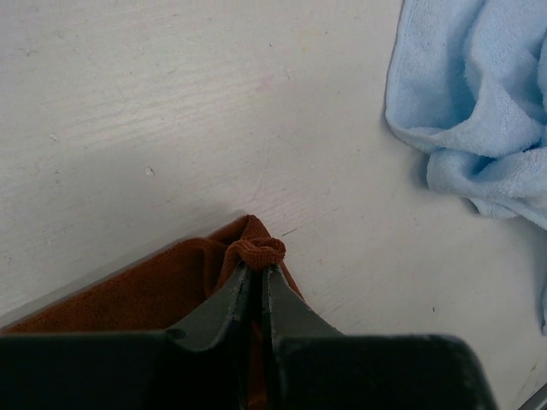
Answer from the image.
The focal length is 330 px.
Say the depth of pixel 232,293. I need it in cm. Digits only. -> 10.0
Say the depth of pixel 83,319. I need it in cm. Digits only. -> 15.4
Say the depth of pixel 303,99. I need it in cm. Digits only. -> 18.6
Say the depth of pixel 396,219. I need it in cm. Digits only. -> 22.6
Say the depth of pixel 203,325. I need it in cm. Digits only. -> 7.7
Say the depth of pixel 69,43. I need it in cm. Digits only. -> 13.9
